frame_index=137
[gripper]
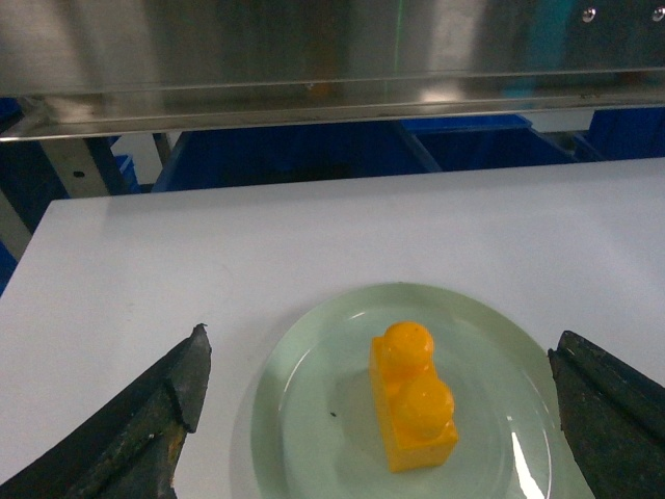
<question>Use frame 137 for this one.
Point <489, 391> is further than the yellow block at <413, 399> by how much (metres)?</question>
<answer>~0.058 metres</answer>
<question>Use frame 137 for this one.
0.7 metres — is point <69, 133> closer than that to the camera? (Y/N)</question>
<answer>Y</answer>
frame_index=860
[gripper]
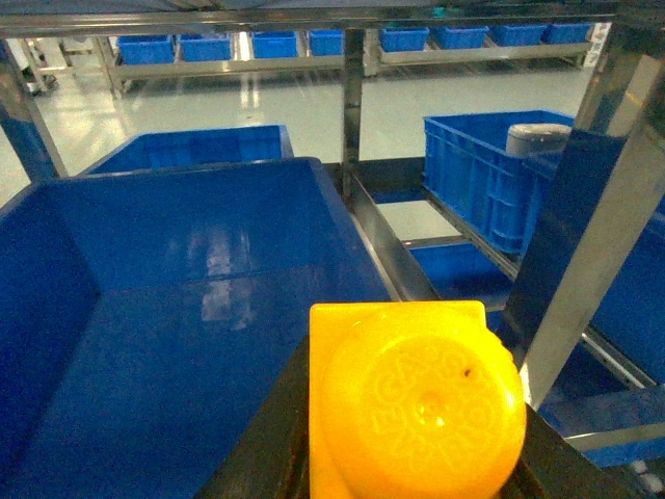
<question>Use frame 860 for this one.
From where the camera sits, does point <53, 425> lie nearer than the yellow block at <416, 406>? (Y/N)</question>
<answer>N</answer>
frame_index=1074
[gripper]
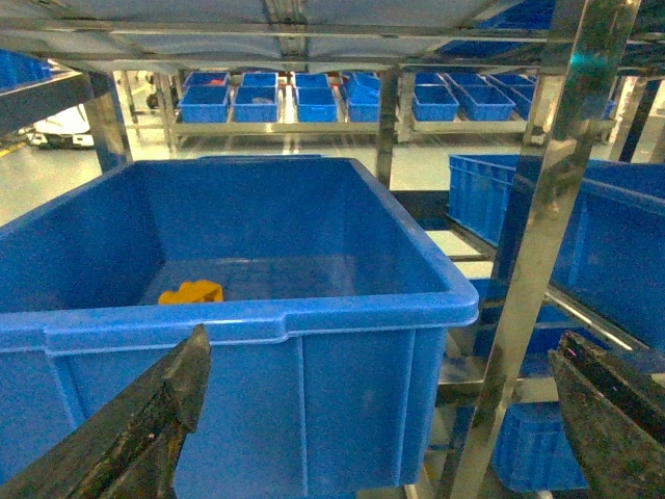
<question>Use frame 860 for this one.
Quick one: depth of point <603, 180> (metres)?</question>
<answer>~0.206 metres</answer>
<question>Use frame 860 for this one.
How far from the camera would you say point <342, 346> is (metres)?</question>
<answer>~0.071 metres</answer>
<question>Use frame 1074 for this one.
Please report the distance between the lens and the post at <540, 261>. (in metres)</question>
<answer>~0.365 metres</answer>
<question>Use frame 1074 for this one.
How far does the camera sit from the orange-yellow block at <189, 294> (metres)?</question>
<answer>~0.531 metres</answer>
